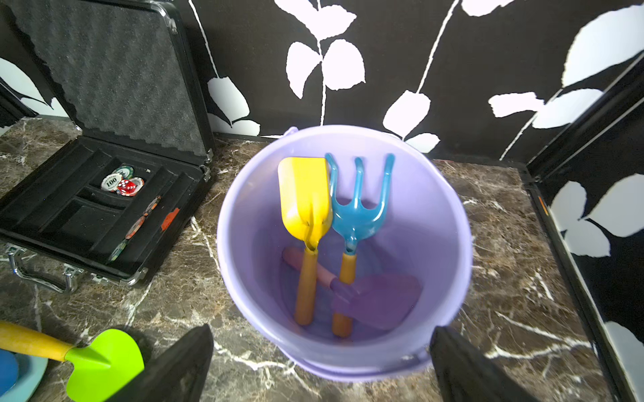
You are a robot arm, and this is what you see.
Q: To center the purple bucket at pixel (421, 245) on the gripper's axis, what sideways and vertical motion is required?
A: Go 109 mm right and 55 mm down.
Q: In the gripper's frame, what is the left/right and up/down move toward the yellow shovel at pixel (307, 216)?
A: You'd move 15 mm left and 34 mm down.
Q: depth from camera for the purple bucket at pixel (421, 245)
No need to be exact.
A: I'd say 243 mm.
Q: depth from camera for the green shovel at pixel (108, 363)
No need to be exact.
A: I'd say 286 mm.
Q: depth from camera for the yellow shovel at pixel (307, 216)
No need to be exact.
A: I'd say 251 mm.
